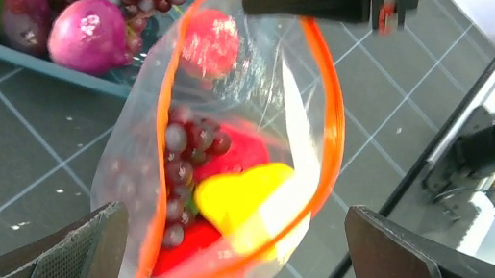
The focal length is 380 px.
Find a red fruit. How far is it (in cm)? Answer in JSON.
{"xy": [210, 49], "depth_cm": 26.2}
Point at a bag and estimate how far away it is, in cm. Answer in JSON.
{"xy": [258, 77], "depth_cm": 27.7}
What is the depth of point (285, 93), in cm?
26.9
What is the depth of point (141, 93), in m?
0.223
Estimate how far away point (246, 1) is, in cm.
23.9
